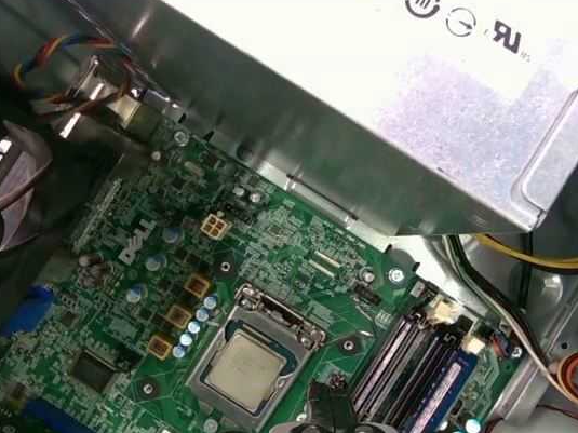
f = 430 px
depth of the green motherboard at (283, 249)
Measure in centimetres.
22.2 centimetres
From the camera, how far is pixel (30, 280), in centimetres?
17.3 centimetres
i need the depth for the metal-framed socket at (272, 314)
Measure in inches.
8.4 inches
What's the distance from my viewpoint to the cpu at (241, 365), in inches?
8.4 inches
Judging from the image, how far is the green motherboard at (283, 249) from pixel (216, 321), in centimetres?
5.1 centimetres
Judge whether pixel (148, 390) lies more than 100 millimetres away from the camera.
yes
